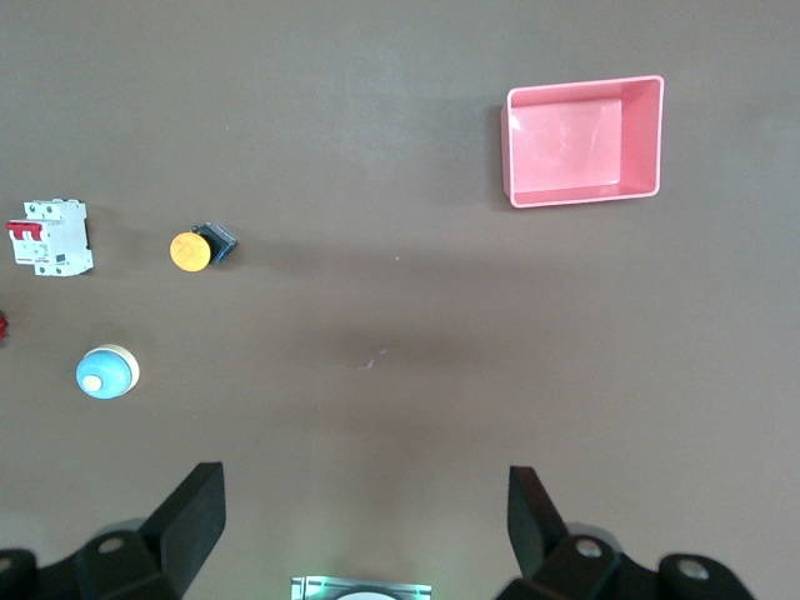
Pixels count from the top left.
**Question:** Suppose the planner mirrors the frame horizontally. Which side, left or right, holds the pink box at (581, 143)?
[A] left [B] right
**Answer:** [A]

**Question:** Trimming one side off the image so that the yellow button at (190, 250) stays in, which side goes, the left or right?
[A] right [B] left
**Answer:** [A]

